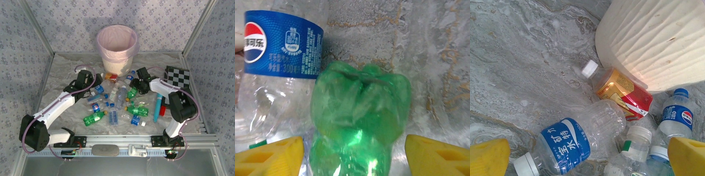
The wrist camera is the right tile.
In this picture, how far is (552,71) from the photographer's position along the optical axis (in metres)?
0.281

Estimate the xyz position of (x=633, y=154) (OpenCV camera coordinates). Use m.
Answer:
(0.071, 0.104, 0.245)

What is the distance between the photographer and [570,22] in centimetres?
33.2

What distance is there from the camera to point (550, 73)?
0.278 metres

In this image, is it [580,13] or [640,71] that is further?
[580,13]

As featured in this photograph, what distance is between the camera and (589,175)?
252mm

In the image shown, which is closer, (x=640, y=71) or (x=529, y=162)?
(x=529, y=162)

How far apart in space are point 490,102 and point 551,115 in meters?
0.091

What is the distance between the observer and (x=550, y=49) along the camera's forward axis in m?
0.293

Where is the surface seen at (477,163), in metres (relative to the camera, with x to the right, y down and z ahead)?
(-0.048, 0.033, 0.068)

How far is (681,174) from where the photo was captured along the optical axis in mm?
82

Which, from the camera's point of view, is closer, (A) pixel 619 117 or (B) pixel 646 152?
(A) pixel 619 117

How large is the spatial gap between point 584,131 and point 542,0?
0.276m

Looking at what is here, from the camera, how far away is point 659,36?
7.95 inches

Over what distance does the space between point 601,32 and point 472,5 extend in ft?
0.749

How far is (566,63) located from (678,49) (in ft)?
0.599

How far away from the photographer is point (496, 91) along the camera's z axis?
0.234 meters

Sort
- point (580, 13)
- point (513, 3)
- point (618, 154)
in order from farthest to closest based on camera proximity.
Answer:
point (580, 13)
point (513, 3)
point (618, 154)

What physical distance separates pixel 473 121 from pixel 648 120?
1.027 feet

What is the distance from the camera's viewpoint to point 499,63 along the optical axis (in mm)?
247

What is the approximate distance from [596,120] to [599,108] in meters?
0.020

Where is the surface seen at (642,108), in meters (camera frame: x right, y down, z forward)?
(0.092, 0.034, 0.264)

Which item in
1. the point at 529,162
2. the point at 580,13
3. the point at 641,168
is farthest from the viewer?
the point at 580,13
